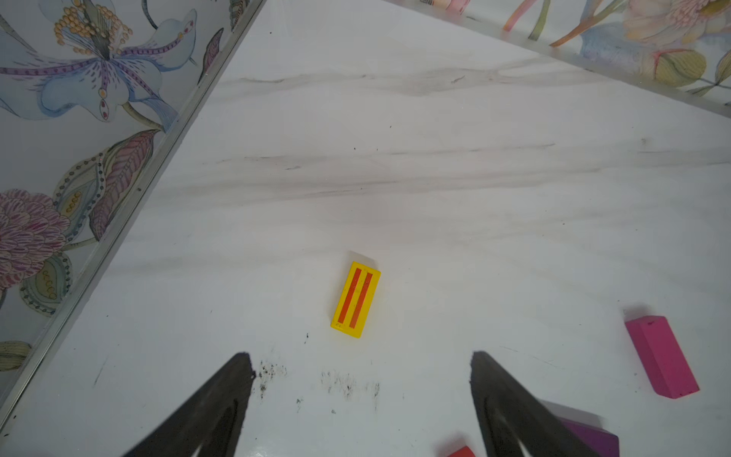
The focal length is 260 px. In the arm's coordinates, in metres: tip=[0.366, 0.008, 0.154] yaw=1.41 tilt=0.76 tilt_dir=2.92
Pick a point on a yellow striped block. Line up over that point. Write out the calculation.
Yellow striped block: pixel (356, 299)
Where the gripper would land: (353, 330)
Gap right in the image ≈ 0.002 m
Gap up in the image ≈ 0.025 m
Image right, in the arm's axes = (cos(yaw), sin(yaw)) = (cos(1.41), sin(1.41)) = (0.160, 0.987)
Image up, in the arm's axes = (-sin(yaw), cos(yaw)) = (-0.987, 0.160)
Move = gap right · image right + gap up · image up = 0.002 · (0.160, 0.987) + 0.025 · (-0.987, 0.160) = (-0.024, 0.006) m
Goal = tip + move = (0.366, 0.008) + (-0.024, 0.006) = (0.342, 0.014) m
Distance to move = √((-0.024)² + 0.006²) = 0.025 m
Lined up before moving (within 0.02 m)? 0.025 ≥ 0.02, so no
